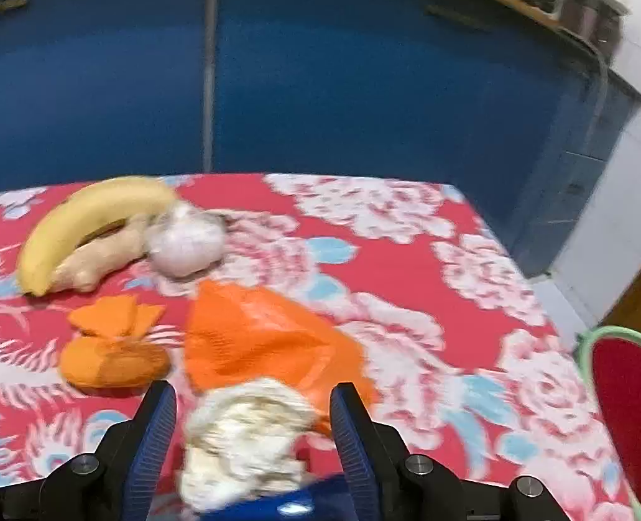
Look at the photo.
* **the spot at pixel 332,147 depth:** 56.6 centimeters.
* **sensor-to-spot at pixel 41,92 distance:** 32.8 centimeters.
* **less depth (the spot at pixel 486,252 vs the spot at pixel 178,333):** The spot at pixel 178,333.
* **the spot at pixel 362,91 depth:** 51.9 centimeters.
